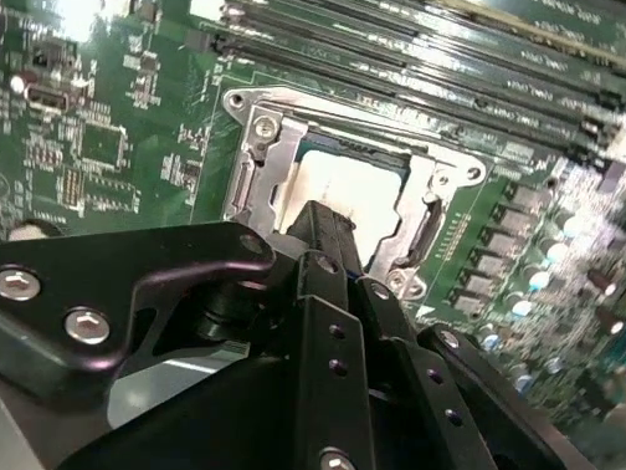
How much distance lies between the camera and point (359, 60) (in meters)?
0.173

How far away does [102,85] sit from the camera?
0.573ft

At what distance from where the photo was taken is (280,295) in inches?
4.46

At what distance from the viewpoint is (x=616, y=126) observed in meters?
0.176

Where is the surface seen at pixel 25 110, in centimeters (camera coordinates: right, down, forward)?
(-10.6, -4.6, 17.7)

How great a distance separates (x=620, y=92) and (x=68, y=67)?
0.195 metres

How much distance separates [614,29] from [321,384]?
0.554ft

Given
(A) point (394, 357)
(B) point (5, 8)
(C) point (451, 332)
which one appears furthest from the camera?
(B) point (5, 8)

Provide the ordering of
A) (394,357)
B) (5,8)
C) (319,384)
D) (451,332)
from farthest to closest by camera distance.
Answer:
(5,8), (451,332), (394,357), (319,384)

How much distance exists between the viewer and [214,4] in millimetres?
149

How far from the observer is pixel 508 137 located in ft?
0.623

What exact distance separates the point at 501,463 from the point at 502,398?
0.013 metres

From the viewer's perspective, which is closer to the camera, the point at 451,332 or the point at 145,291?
the point at 145,291

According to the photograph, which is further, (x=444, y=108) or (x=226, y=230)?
(x=444, y=108)

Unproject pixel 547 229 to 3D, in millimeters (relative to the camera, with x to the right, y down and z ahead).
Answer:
(97, -2, 209)

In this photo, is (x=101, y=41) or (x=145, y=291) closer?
(x=145, y=291)

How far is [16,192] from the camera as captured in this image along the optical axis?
0.191 meters

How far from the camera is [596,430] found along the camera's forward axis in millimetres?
246

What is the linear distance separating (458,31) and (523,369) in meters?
0.160

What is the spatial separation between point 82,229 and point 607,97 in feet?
0.677

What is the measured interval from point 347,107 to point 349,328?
0.351 feet

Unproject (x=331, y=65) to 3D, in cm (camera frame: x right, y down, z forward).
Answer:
(0.6, -5.9, 17.4)

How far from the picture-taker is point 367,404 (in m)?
0.077
